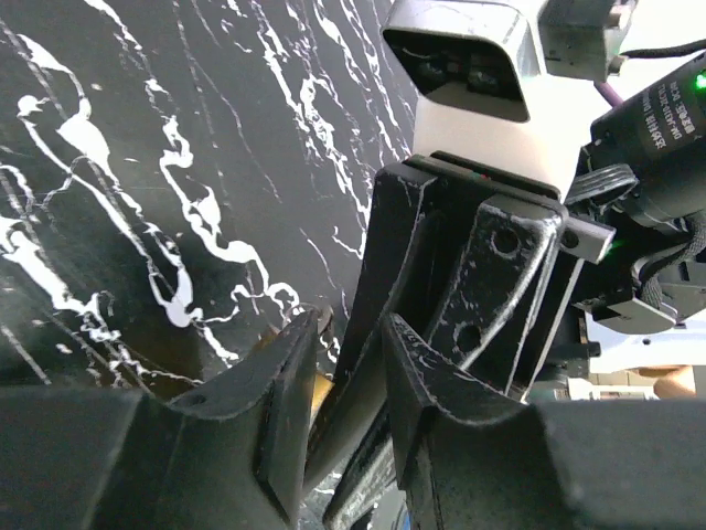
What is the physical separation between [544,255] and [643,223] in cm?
9.4

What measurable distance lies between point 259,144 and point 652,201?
0.649 ft

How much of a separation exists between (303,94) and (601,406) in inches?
11.83

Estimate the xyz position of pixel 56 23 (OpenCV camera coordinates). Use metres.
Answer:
(-0.109, -0.090, 0.156)

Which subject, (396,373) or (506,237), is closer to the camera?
(396,373)

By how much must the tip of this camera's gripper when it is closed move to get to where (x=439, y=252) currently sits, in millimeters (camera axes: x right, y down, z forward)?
(33, -25, 8)

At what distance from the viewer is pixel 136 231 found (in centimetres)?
17.5

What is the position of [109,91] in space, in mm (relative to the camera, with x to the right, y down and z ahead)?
(-99, -72, 171)

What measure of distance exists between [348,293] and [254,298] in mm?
101

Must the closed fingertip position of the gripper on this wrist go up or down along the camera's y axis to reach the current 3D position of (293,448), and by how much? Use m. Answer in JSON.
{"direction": "down", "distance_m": 0.018}

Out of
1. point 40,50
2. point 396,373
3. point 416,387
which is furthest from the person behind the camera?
point 40,50

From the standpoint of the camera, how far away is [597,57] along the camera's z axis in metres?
0.11

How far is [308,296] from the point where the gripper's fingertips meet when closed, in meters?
0.13

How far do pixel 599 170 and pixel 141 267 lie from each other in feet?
0.64

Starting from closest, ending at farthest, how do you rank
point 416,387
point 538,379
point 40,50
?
1. point 416,387
2. point 40,50
3. point 538,379

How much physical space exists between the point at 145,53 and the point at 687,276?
286 mm

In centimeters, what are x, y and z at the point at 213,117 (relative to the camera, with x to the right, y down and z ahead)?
(-7.3, -7.8, 22.0)

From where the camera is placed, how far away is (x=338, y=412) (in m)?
0.15

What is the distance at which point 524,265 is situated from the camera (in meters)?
0.12

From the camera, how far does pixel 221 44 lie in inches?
9.08

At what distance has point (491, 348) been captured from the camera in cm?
14.6

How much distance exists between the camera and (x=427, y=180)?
0.14 m

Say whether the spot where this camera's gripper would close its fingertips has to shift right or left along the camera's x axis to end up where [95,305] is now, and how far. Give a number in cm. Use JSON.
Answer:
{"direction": "left", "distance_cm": 9.4}

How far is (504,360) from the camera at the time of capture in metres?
0.15

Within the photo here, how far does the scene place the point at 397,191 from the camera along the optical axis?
0.15 m

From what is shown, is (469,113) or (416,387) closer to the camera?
(416,387)

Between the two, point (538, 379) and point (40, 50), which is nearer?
point (40, 50)
